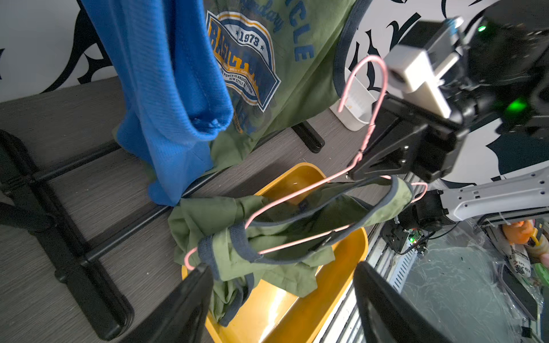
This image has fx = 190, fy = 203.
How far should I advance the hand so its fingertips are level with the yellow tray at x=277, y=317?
~14.9 centimetres
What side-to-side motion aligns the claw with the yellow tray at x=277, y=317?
0.5 centimetres left
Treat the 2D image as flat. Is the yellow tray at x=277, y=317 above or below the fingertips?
below
